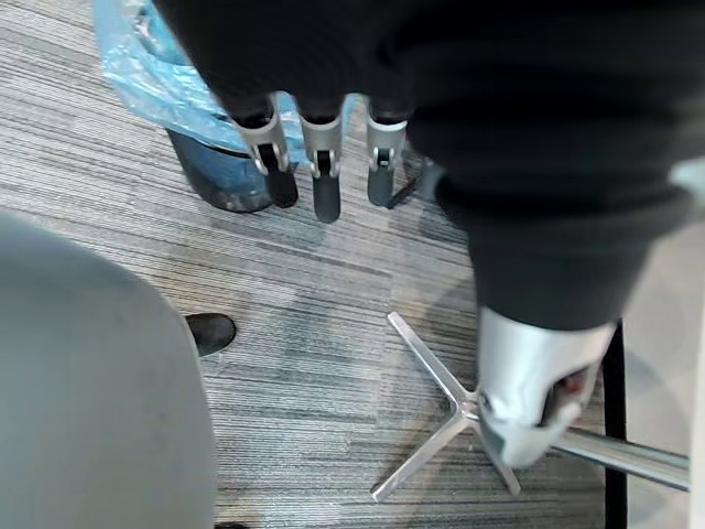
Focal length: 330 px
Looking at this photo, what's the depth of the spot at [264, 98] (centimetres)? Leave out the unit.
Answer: 8.4
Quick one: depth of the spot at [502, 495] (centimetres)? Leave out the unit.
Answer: 67.8
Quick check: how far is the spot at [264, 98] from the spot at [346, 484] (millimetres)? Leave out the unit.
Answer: 633
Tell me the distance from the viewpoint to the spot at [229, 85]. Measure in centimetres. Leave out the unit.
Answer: 7.0
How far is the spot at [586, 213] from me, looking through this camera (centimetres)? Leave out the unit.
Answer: 4.6
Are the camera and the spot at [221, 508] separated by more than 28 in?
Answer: No.
